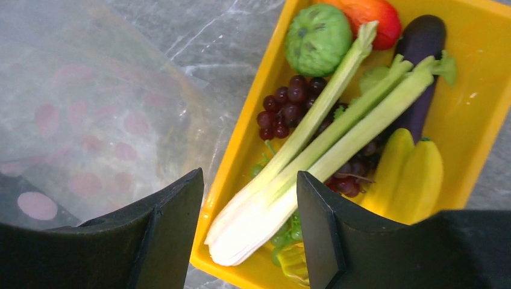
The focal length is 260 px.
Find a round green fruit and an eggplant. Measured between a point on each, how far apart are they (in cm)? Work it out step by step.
Round green fruit: pixel (320, 36), depth ≈ 24.5 cm
Eggplant: pixel (421, 43), depth ≈ 27.3 cm
Difference in the image plane ≈ 11.3 cm
Depth difference = 27.3 - 24.5 = 2.8 cm
Straight-line distance = √(difference in the image plane² + depth difference²) = √(11.3² + 2.8²) = 11.6 cm
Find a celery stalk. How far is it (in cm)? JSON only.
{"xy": [361, 48], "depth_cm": 24.5}
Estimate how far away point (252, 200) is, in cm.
26.9
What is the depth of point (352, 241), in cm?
6.1
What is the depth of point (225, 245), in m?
0.279
